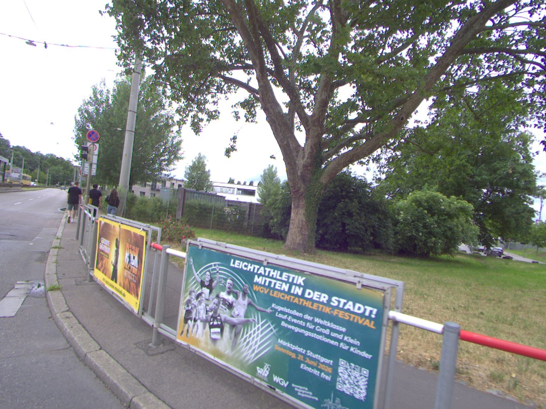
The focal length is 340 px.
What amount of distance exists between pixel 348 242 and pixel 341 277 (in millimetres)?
9500

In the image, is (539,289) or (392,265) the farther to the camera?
(392,265)

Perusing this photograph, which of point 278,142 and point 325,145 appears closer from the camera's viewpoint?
point 278,142

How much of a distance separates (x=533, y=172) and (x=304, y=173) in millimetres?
24601

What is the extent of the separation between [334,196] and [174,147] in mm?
17567

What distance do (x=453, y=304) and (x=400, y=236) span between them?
13.4 metres

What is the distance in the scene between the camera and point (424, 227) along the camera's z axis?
18.8 m

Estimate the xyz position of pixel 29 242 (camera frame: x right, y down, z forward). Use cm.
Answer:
(-642, 96, 880)

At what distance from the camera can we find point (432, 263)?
17094 mm

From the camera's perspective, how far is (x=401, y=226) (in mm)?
19148

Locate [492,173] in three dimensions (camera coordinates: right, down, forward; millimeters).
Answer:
(18133, -2458, 27991)

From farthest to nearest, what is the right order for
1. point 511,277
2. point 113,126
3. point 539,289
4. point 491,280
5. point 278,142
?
1. point 113,126
2. point 511,277
3. point 491,280
4. point 539,289
5. point 278,142

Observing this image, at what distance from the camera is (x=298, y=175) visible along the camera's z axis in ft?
36.7

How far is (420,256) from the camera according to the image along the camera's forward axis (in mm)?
20152

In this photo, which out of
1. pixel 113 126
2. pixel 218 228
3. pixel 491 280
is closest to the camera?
pixel 491 280

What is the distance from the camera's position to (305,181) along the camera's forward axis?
11044mm

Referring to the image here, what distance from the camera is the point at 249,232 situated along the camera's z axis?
20.2m

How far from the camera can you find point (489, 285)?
10.8 metres

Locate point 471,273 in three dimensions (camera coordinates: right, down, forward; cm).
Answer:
(842, 282, 1427)

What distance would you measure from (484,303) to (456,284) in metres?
2.67

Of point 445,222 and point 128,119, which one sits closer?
point 445,222

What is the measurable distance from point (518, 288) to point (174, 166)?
28.3 meters

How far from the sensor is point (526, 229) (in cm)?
2576
